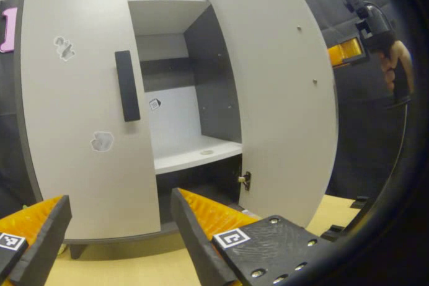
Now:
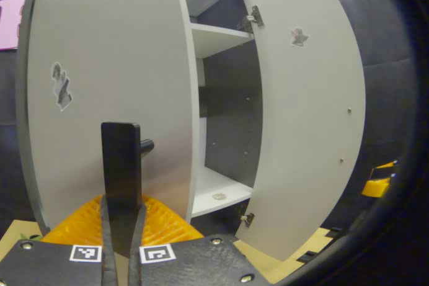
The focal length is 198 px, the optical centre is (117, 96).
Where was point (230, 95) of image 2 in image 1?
[202, 58]
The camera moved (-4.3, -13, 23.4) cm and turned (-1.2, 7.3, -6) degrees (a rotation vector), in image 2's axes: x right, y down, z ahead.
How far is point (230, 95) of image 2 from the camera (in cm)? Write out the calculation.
Match in image 1: (202, 58)
Lens distortion: too large to triangulate
Depth ≈ 41.7 cm
